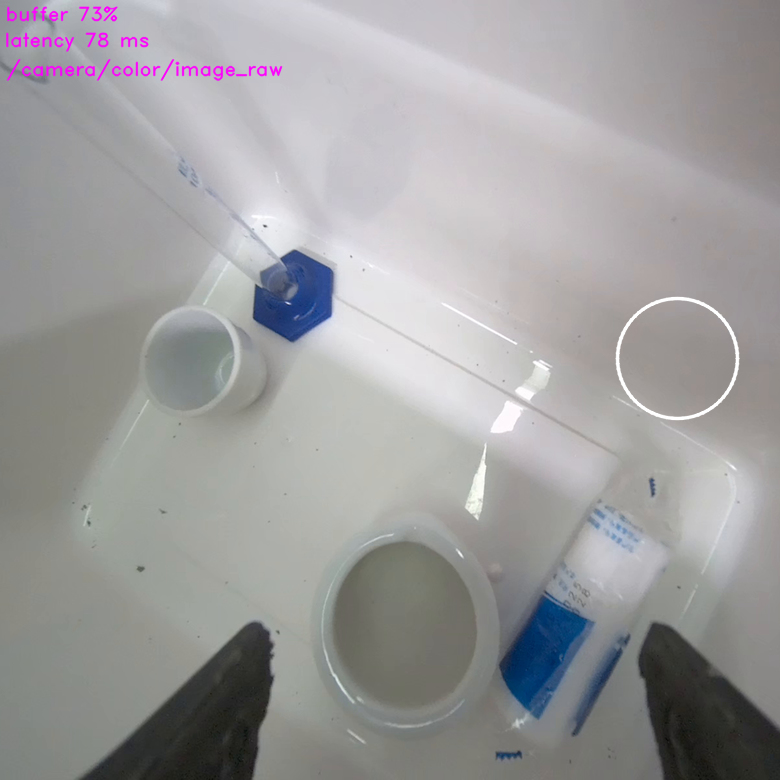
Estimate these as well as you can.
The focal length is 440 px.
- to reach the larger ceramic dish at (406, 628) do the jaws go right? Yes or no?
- no
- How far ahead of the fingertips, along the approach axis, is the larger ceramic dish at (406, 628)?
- 2.0 inches
